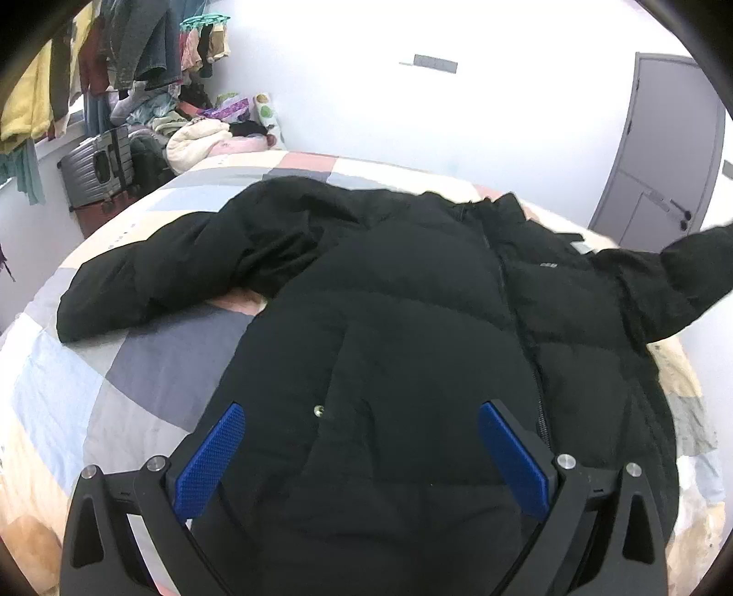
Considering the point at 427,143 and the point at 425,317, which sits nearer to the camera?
the point at 425,317

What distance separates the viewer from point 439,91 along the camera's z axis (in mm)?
1263

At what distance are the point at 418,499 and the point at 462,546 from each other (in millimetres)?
54

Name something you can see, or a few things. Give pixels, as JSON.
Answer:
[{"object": "suitcase", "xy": [98, 167]}, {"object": "bed", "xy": [63, 390]}]

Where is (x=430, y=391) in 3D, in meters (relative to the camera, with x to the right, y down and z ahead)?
(0.051, 0.054, 0.207)

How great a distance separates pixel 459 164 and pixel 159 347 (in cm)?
190.2

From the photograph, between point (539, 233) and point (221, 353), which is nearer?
point (221, 353)

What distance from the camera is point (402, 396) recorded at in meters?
0.202

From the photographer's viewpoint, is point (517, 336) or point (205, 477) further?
point (517, 336)

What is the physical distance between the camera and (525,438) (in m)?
0.078

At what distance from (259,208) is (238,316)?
5.52 inches

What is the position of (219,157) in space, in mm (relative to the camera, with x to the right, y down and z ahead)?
(-566, -639, 869)

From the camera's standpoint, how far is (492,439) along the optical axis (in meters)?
0.096

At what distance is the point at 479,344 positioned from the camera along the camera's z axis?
245mm

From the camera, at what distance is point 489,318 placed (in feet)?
0.924

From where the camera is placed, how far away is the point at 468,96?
1240 mm

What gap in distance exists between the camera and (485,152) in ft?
4.864

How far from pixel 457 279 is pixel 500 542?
0.884 ft
